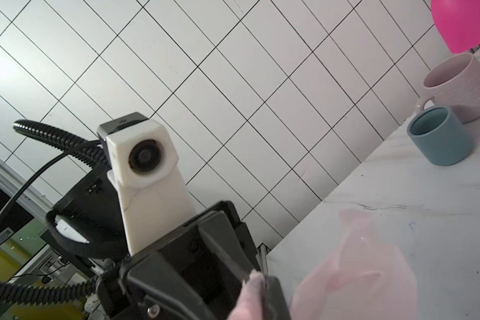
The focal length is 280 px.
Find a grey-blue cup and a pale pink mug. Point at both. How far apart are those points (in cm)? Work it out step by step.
Grey-blue cup: pixel (440, 137), depth ≈ 44.6 cm
Pale pink mug: pixel (459, 85), depth ≈ 48.0 cm
Gap in the image plane ≈ 10.0 cm
Depth gap = 48.0 - 44.6 = 3.4 cm
Total distance = √(gap in the image plane² + depth gap²) = √(10.0² + 3.4²) = 10.6 cm
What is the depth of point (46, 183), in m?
0.64
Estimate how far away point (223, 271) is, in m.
0.16
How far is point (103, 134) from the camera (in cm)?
17.2
